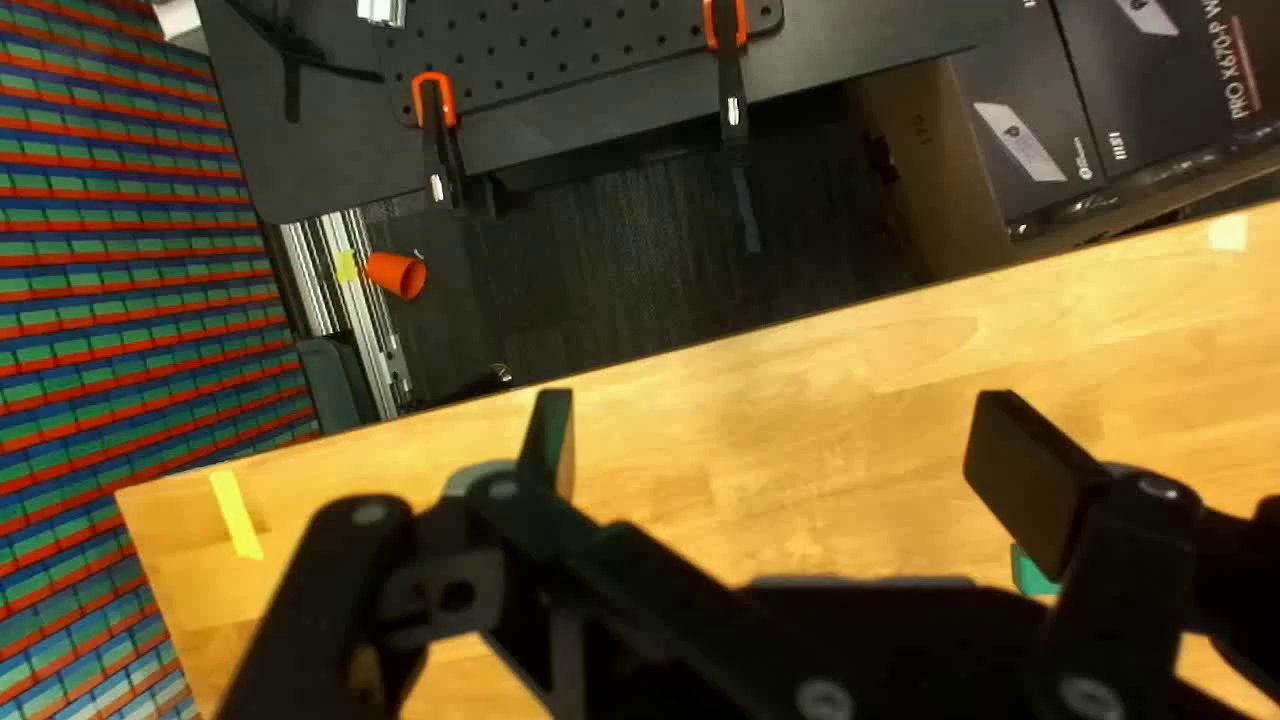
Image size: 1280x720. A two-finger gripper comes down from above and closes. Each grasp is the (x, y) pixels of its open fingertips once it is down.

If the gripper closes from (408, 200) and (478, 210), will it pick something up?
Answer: No

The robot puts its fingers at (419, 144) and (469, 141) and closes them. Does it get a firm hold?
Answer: Yes

